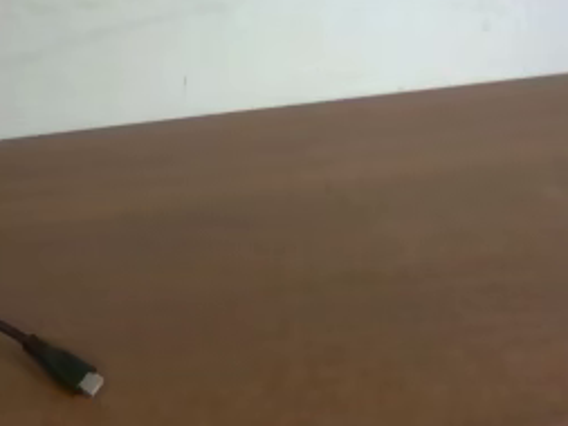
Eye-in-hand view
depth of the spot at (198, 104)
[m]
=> 0.636
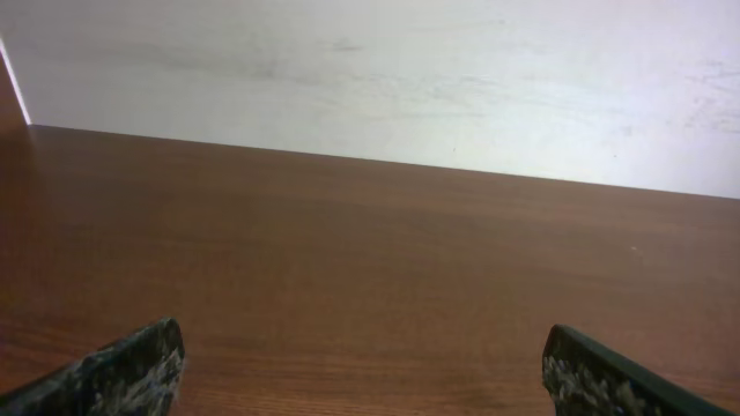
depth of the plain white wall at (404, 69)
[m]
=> 0.558
